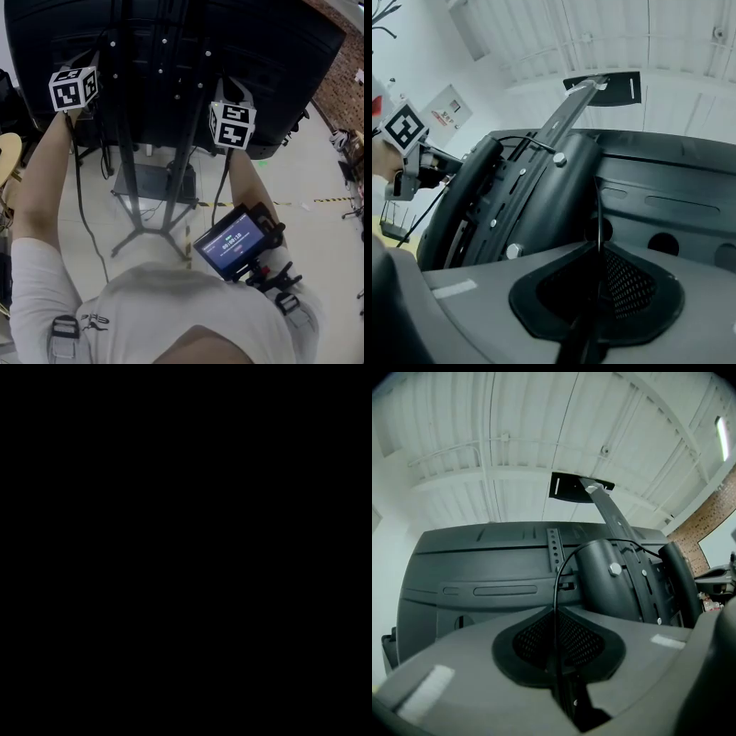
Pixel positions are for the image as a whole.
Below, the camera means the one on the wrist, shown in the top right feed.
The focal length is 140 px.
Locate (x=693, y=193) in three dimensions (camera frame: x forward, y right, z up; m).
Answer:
(0.148, 0.218, -0.022)

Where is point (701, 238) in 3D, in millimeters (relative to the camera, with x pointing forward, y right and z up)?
(75, 129, -57)

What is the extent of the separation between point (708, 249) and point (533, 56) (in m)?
2.067

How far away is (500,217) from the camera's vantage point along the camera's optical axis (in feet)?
0.683

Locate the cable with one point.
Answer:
(600,227)

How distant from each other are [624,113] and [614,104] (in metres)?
1.374

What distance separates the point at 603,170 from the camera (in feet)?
0.851

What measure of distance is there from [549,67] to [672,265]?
6.461 feet

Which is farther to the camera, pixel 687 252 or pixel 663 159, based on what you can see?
pixel 663 159

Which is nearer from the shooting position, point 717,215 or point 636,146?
point 717,215

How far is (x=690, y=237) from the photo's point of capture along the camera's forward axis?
8.1cm

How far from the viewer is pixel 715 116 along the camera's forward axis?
27.88 inches

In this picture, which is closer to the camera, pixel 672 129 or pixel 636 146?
pixel 636 146

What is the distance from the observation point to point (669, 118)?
1116mm

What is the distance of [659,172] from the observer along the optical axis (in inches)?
7.84

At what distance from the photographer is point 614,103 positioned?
1.253ft

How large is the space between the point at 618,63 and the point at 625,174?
4.703ft

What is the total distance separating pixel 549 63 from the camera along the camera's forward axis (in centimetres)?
137.0
